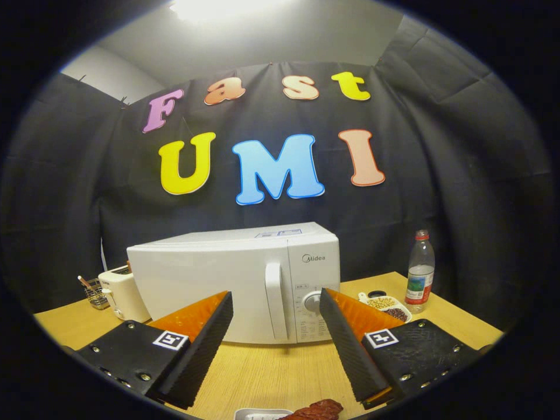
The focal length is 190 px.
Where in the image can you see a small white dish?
(261, 414)

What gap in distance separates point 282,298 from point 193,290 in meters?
0.147

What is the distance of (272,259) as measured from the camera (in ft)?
0.823

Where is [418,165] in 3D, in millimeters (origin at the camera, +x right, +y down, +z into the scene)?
(605, -229, 657)

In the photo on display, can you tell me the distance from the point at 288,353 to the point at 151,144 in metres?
1.110

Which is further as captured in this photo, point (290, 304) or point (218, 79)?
point (218, 79)

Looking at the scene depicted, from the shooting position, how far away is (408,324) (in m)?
0.065

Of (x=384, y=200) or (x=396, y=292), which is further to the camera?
(x=384, y=200)

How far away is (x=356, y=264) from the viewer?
0.659 meters

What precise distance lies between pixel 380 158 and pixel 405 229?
36.0 centimetres

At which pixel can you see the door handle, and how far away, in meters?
(276,300), 0.234 meters

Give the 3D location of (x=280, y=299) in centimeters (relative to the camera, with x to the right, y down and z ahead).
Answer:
(0.1, 13.9, 23.4)

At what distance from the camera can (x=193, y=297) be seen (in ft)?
0.869

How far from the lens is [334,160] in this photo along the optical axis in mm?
724

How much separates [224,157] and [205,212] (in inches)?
10.79

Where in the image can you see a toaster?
(121, 294)

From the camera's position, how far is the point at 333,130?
2.443 ft

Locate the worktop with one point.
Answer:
(272, 373)

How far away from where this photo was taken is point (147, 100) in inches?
32.83

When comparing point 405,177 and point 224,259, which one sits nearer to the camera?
point 224,259

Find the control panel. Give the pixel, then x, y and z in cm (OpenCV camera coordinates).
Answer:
[314, 297], at (5.0, 14.4, 24.4)

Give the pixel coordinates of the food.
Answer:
(315, 410)

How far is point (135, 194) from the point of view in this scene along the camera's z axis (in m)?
0.741
